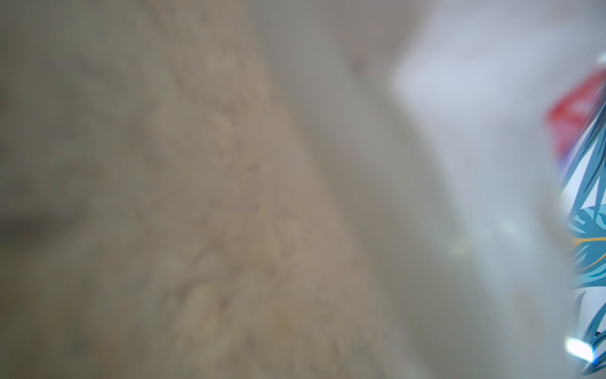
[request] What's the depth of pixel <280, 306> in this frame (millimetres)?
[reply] 90 mm.
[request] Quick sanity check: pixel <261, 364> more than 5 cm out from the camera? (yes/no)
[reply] Yes.
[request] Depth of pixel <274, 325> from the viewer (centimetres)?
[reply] 8.6 cm.
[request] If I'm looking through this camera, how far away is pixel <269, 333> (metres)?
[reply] 0.084 m.
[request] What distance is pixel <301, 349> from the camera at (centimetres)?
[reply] 8.7 cm.
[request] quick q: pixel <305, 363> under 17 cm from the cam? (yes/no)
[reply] Yes.
